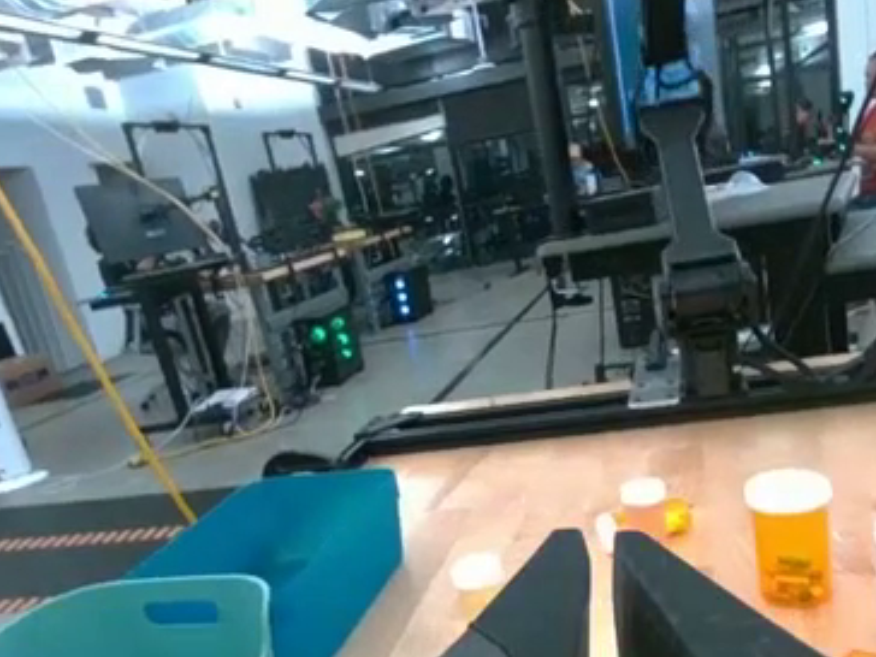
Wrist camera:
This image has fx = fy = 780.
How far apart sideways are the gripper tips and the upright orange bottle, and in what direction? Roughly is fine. right 13 cm
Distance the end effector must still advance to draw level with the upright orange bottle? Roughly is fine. about 27 cm
